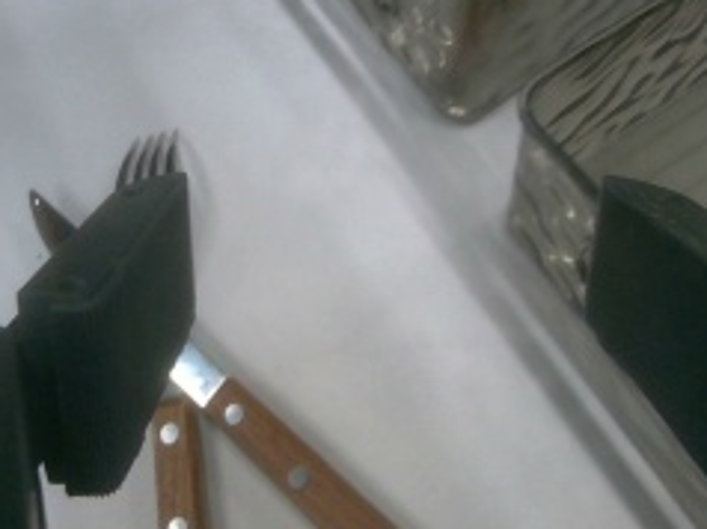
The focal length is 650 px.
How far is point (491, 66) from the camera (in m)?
0.209
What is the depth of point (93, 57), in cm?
27.9
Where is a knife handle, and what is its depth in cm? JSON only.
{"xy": [292, 462], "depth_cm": 19.0}
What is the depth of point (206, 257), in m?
0.233
